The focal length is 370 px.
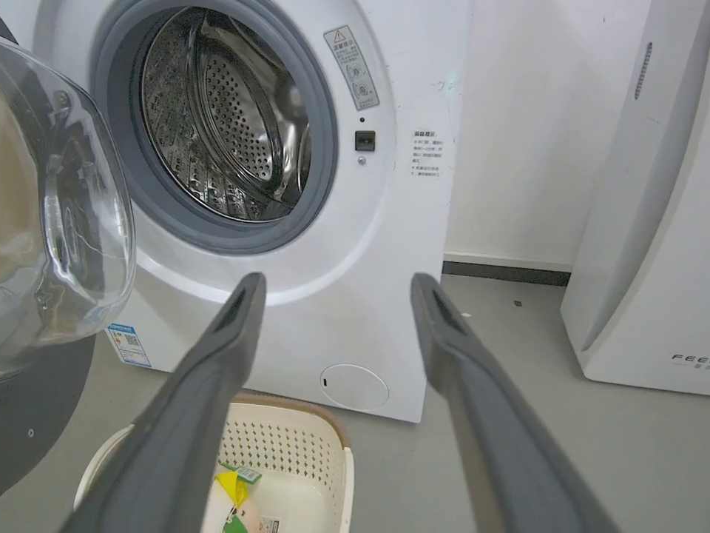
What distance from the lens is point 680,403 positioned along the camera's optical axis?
663mm

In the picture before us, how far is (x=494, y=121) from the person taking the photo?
80.4 centimetres

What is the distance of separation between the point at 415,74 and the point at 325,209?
0.600 ft

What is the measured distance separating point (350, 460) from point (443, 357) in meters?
0.39

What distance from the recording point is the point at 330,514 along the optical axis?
0.50 meters

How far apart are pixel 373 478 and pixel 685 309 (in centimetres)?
54.3

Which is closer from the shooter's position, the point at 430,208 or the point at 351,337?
the point at 430,208

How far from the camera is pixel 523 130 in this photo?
80.1 centimetres

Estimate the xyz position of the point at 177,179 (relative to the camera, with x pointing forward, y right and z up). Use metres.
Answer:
(0.577, -0.291, 0.143)

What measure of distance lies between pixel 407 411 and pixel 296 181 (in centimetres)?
53.6

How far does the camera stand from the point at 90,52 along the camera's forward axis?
0.41 metres

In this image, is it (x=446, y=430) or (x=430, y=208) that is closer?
(x=430, y=208)

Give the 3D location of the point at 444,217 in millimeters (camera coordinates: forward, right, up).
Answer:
(408, 98, 55)

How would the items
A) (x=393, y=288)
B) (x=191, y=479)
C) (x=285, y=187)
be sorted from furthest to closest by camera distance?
1. (x=285, y=187)
2. (x=393, y=288)
3. (x=191, y=479)

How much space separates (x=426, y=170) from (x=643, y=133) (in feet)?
1.30

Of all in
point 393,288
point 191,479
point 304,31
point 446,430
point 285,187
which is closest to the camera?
point 191,479

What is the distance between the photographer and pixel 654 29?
51.3 cm

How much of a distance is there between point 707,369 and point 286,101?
916 mm

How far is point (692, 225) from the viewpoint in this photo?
49.9 centimetres

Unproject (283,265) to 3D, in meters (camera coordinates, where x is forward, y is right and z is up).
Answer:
(0.513, -0.101, 0.002)

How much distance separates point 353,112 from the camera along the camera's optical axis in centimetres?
38.8

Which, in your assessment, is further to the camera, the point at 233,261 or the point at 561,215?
the point at 561,215

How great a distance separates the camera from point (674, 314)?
22.79 inches
